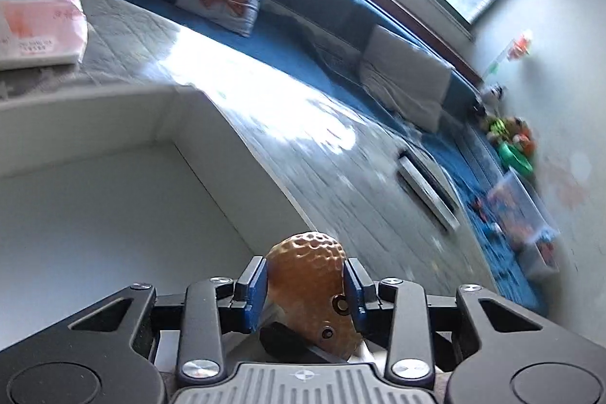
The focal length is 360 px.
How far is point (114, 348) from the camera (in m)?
0.061
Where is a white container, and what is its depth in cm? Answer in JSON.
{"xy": [62, 187], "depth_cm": 23.5}
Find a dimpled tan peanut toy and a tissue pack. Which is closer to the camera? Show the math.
Dimpled tan peanut toy: at (311, 284), depth ≈ 14.2 cm
Tissue pack: at (30, 30), depth ≈ 24.6 cm
Depths: 14.2 < 24.6
Answer: dimpled tan peanut toy
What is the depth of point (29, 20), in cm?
24.2
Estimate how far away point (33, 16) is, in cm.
24.5
